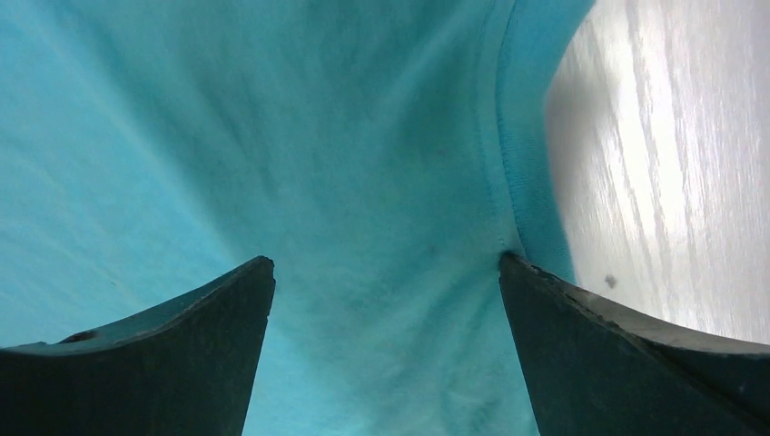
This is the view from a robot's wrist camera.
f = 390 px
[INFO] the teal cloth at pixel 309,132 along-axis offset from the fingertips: 4 cm.
